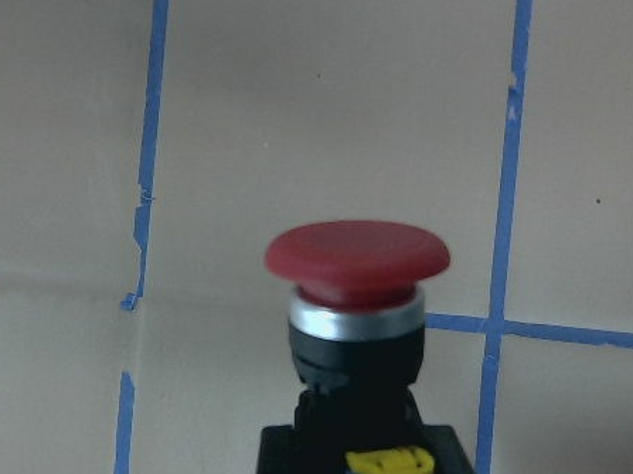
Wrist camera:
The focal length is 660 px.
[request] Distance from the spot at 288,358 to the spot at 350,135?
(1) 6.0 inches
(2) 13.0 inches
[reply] 1
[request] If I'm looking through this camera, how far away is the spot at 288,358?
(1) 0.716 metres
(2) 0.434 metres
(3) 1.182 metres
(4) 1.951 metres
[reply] 2
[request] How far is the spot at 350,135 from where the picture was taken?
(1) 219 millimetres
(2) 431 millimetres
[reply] 2
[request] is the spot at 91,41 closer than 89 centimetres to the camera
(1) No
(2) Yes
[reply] 2
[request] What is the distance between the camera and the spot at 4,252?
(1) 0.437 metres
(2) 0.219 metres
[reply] 1
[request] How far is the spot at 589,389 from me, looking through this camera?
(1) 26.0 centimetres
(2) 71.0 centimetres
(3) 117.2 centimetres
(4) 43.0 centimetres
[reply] 4
